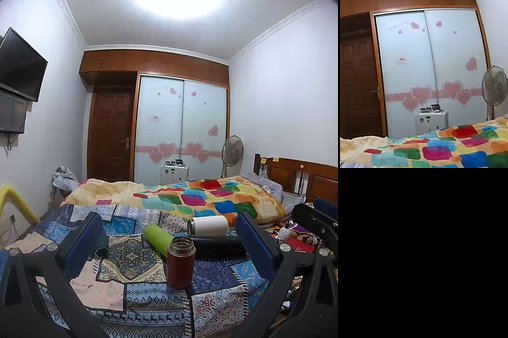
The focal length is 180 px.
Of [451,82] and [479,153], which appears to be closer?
[479,153]

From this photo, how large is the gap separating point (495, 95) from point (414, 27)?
135.2 cm

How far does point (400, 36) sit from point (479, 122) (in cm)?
154.8

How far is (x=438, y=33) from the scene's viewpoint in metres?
2.464

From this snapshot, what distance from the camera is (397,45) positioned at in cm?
242.5

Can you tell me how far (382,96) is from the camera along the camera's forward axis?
233.4 cm

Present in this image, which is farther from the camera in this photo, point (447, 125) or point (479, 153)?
point (447, 125)

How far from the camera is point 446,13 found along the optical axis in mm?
2491

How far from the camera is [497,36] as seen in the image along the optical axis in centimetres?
215.8

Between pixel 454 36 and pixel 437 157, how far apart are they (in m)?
1.903

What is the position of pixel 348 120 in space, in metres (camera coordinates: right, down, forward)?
(-1.278, 0.610, 2.879)

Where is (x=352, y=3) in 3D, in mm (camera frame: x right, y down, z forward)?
(-930, -1231, 2373)

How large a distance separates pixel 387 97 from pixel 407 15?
1184mm

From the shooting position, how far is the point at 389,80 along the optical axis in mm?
2389

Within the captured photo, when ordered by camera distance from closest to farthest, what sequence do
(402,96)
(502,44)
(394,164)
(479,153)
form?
(394,164) → (479,153) → (502,44) → (402,96)

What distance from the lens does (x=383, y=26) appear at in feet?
7.987

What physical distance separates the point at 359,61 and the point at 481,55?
6.374 ft

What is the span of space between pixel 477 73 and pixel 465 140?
4.924 feet

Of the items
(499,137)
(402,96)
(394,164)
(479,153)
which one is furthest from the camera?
(402,96)

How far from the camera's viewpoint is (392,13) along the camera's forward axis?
2.452 m

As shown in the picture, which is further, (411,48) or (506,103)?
(411,48)

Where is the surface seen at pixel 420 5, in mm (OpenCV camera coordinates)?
(28, -1105, 2447)

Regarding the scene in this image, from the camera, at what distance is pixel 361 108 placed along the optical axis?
9.524ft
